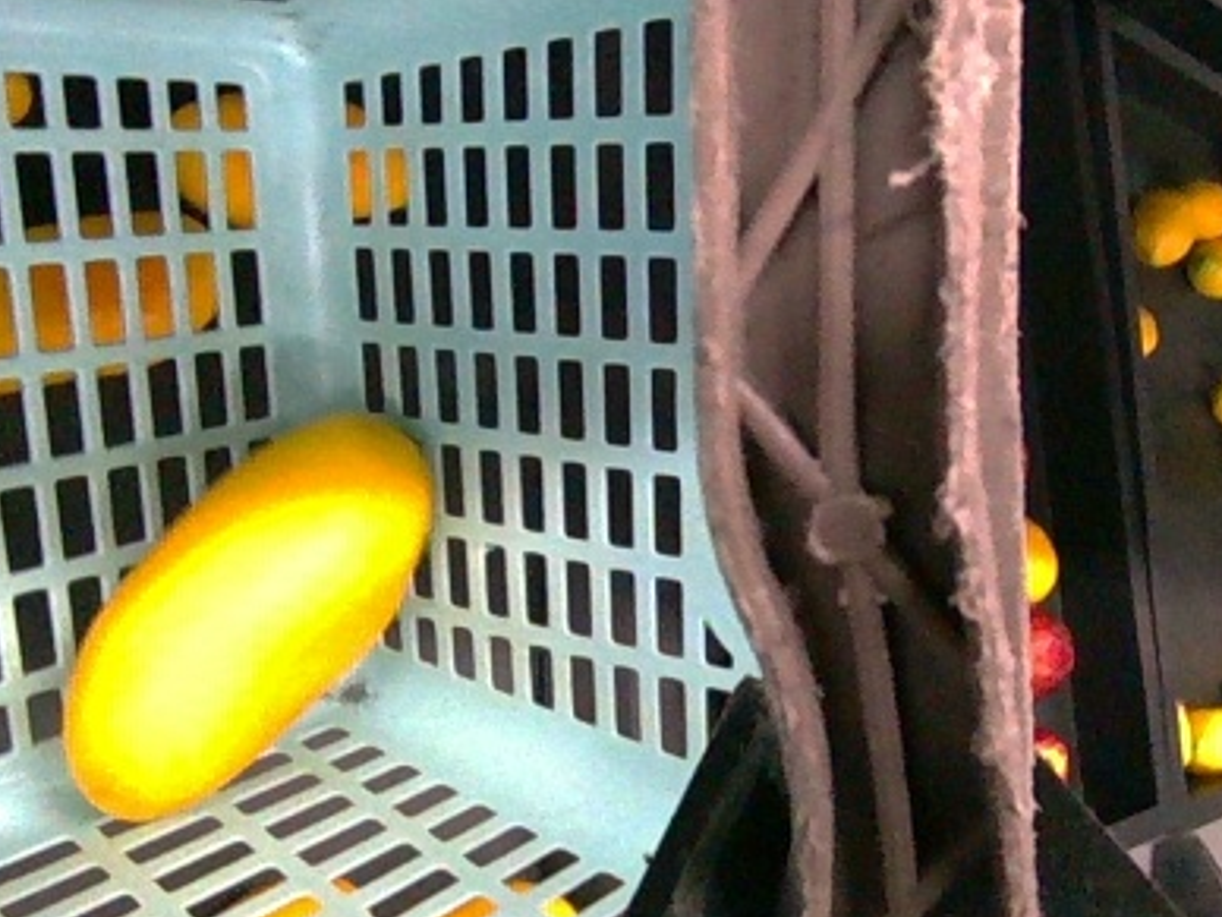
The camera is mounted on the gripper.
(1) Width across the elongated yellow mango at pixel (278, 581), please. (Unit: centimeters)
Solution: 5.4 centimeters
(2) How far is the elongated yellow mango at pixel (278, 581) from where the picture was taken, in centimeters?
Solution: I'd estimate 30.1 centimeters.
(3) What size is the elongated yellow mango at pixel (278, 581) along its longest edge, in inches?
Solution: 4.4 inches or so.
